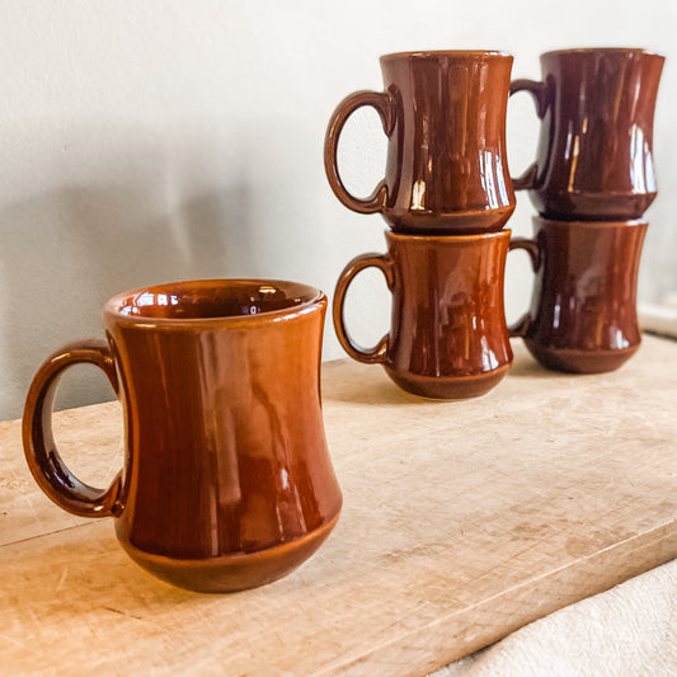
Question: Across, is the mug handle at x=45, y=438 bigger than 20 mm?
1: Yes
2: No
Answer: 1

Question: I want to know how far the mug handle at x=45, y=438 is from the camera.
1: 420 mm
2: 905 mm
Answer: 1

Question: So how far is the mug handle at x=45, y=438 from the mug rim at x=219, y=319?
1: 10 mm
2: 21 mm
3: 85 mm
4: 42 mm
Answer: 3

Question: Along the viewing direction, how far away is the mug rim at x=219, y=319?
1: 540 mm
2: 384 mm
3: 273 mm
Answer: 2

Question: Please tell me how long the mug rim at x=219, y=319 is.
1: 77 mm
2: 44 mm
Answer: 1

